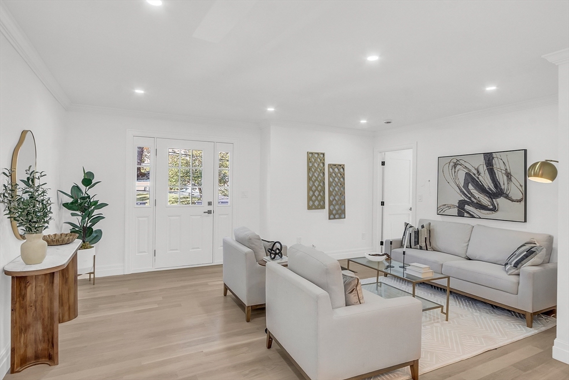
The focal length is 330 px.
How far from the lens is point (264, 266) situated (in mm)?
3197

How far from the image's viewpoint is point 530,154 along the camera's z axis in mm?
3963

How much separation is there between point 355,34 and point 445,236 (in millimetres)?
3322

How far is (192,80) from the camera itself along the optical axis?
340 centimetres

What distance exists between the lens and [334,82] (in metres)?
3.40

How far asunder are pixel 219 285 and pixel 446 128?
158 inches

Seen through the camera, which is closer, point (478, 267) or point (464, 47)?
point (464, 47)

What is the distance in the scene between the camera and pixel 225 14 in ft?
6.86

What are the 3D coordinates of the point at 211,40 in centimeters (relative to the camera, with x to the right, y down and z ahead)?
(-54, -111, 245)

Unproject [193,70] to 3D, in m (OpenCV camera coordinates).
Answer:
(-0.87, -1.13, 3.11)

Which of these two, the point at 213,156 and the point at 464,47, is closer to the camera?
the point at 464,47

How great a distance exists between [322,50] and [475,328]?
287 cm

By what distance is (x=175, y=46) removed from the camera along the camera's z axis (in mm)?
2570

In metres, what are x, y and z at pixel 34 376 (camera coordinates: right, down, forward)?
(-1.70, 1.27, 2.23)

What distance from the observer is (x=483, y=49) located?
2539 millimetres

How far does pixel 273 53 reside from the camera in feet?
8.78

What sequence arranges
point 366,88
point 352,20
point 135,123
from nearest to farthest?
1. point 352,20
2. point 366,88
3. point 135,123

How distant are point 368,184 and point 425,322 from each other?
11.0 ft

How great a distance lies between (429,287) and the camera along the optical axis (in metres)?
4.34

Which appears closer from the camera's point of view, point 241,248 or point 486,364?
point 486,364

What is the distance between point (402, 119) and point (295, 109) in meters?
1.76

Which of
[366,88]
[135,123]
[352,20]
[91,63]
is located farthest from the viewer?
[135,123]

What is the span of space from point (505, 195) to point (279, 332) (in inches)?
137
